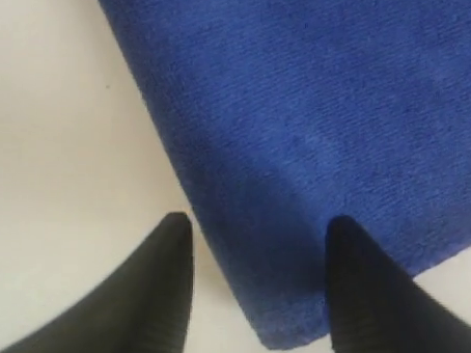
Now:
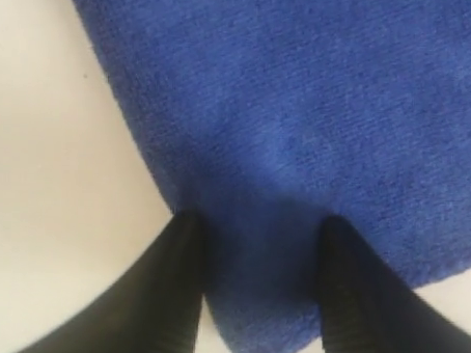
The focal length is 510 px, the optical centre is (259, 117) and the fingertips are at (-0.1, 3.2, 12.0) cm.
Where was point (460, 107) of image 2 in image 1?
[439, 105]
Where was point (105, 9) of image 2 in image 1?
[134, 21]
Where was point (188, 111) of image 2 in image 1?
[206, 109]
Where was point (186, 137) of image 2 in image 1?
[204, 133]
